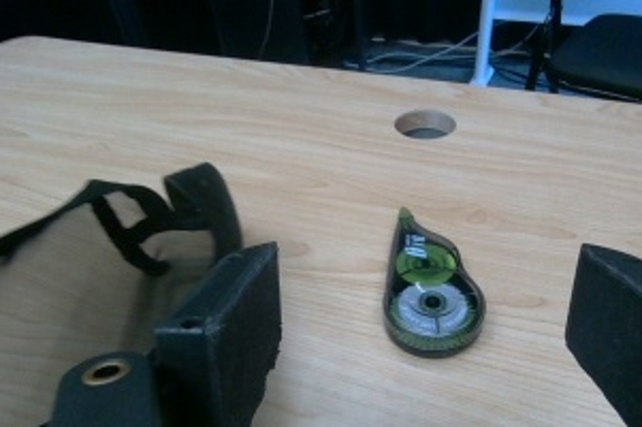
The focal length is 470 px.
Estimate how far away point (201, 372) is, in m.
0.067
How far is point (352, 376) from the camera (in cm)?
21.1
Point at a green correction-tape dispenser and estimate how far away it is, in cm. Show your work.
Position in the image: (434, 304)
Edges: (386, 277), (481, 293)
Size in pixels = sqrt((481 - 386)^2 + (293 - 277)^2) = 96 px
Real size ≈ 4.8 cm
Depth = focal length * real size / size in pixels = 470 * 4.8 / 96 = 23.5 cm
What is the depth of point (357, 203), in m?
0.303
